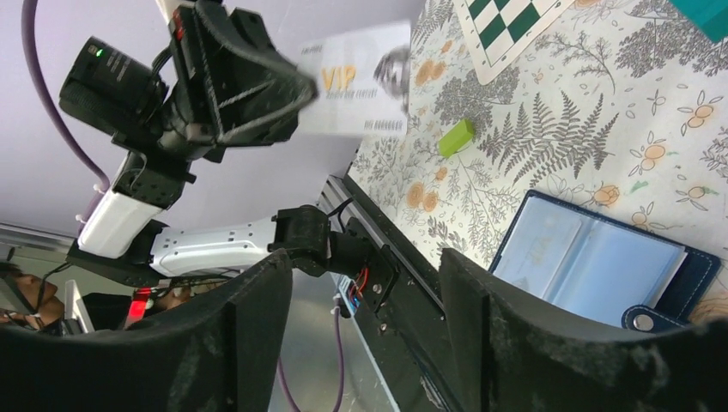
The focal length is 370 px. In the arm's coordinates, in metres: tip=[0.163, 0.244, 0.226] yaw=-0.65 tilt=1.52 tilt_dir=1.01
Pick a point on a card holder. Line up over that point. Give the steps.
Card holder: pixel (696, 272)
Going straight down, the gripper lands at: (649, 334)
Error right in the picture ≈ 0.042 m
Error up in the picture ≈ 0.026 m
Picture right, in the arm's axes = (cos(yaw), sin(yaw)) = (cos(-0.65), sin(-0.65)) = (0.796, -0.605)
Picture up, in the arm's axes = (-sin(yaw), cos(yaw)) = (0.605, 0.796)
Move = error right * picture right + error up * picture up = 0.042 * (0.796, -0.605) + 0.026 * (0.605, 0.796) = (0.049, -0.005) m
Target = tip + move = (0.163, 0.244) + (0.049, -0.005) = (0.212, 0.239) m
Distance to move = sqrt(0.049^2 + (-0.005)^2) = 0.049 m
Lined up before the move (within 0.02 m)? 0.049 >= 0.02, so no
